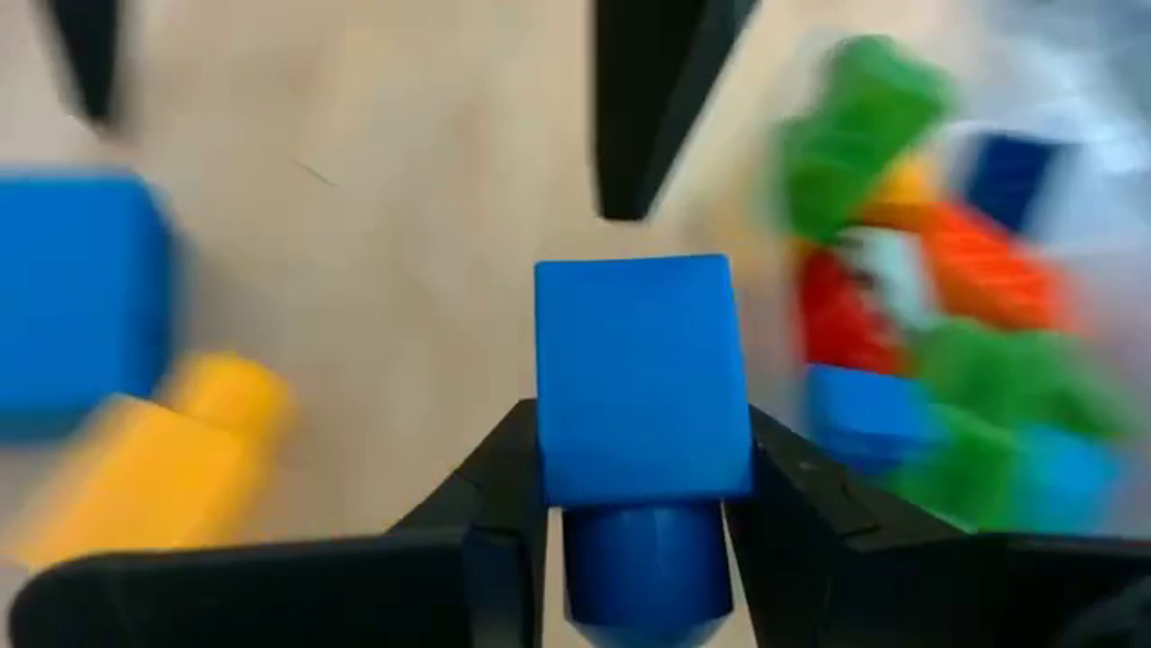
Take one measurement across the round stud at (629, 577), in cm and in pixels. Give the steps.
Physical size ≈ 2.3 cm
Opposite edges: (567, 581), (727, 571)
Size in the image = √((727 − 567)² + (581 − 571)²) = 160 px
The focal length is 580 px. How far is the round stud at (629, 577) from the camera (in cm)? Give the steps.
Depth = focal length × physical size / size in the image = 580 × 2.3 / 160 = 8.3 cm
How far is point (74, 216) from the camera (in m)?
0.143
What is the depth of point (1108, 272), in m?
0.236
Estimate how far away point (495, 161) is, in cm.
23.3
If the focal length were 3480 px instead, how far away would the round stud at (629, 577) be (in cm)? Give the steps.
Depth = focal length × physical size / size in the image = 3480 × 2.3 / 160 = 50.0 cm
